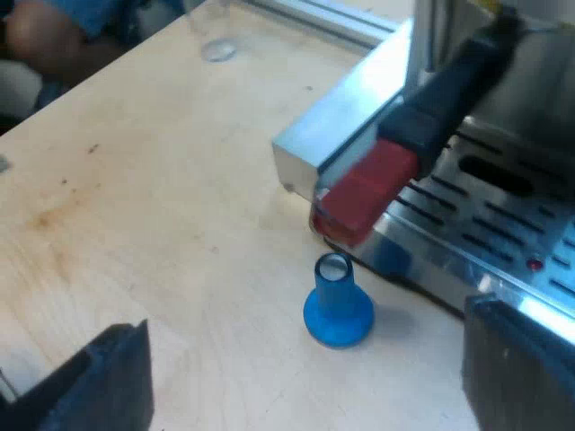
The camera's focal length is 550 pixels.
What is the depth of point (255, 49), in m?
0.62
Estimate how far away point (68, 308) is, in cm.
43.7
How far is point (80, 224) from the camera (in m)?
0.49
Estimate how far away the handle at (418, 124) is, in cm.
23.4
